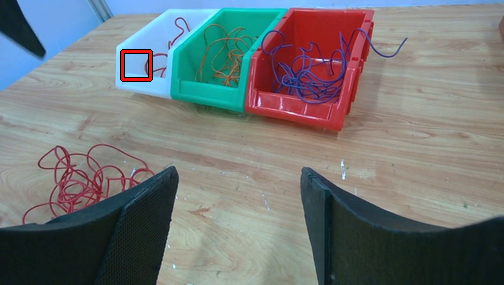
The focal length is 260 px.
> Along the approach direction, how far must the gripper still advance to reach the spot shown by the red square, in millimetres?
Approximately 298 mm.
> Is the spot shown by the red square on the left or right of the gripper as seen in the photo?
Left.
